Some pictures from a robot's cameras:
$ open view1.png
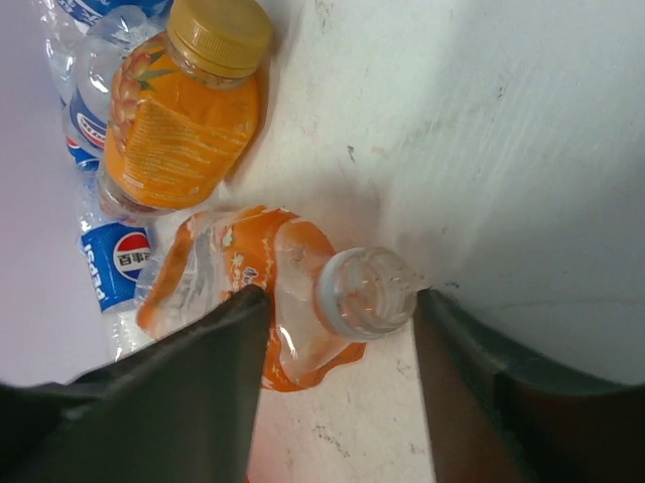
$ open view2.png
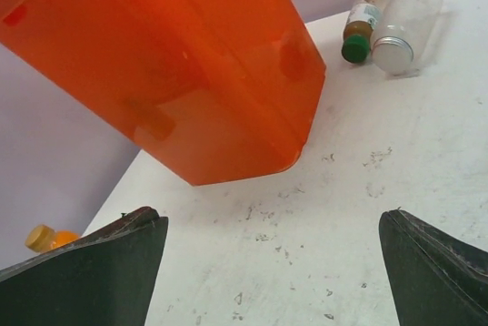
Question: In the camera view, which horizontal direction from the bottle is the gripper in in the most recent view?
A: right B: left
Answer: B

